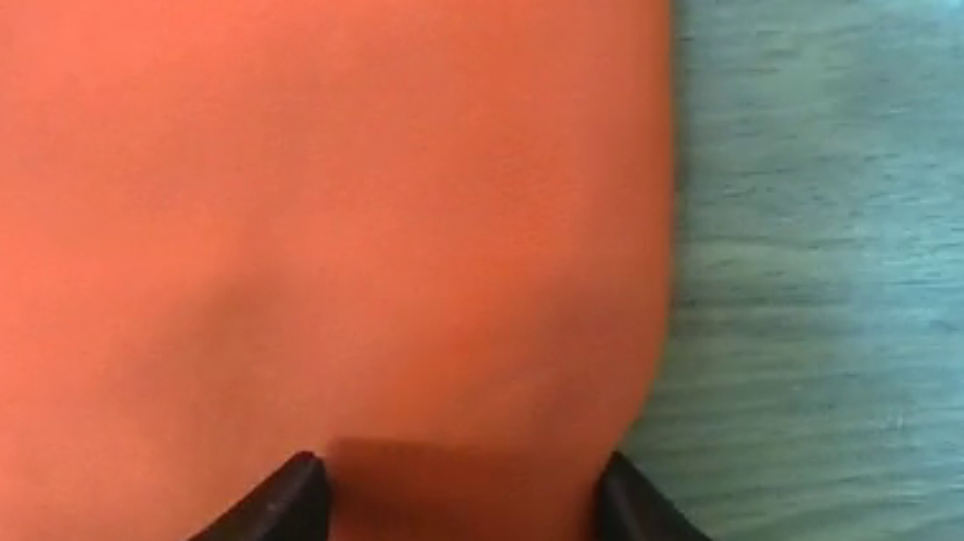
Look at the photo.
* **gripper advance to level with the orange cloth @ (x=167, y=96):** 3.9 cm.
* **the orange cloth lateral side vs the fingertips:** Left.
